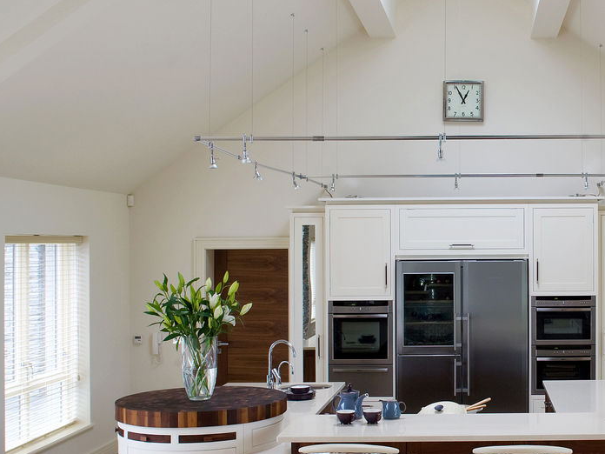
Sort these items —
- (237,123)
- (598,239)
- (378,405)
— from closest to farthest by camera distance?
(378,405), (598,239), (237,123)

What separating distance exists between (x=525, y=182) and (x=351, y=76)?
189 cm

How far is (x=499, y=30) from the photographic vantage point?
7.80 m

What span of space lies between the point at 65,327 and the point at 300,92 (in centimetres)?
291

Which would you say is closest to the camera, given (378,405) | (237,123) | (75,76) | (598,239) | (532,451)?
(532,451)

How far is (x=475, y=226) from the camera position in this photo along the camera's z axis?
713cm

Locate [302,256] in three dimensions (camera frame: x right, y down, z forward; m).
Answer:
(0.02, 0.25, 7.43)

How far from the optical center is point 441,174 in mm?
7632

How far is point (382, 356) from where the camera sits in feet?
23.8

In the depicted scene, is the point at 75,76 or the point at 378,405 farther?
the point at 75,76

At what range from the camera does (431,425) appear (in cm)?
421

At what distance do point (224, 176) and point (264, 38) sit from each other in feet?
5.54

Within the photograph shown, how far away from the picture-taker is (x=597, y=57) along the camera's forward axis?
7664 millimetres

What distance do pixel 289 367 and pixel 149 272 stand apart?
1.80m

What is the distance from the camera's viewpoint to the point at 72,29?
500cm

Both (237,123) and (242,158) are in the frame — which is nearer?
(242,158)

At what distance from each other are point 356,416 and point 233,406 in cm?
62

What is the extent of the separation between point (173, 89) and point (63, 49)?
158 centimetres

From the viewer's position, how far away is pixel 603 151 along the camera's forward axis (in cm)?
765

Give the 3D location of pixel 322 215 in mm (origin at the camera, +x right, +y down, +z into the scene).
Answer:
(191, -100, 7530)

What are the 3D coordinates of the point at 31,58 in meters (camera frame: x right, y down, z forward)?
(-1.40, -0.89, 4.90)

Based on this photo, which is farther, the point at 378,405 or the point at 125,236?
the point at 125,236

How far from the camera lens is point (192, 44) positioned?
6320 mm
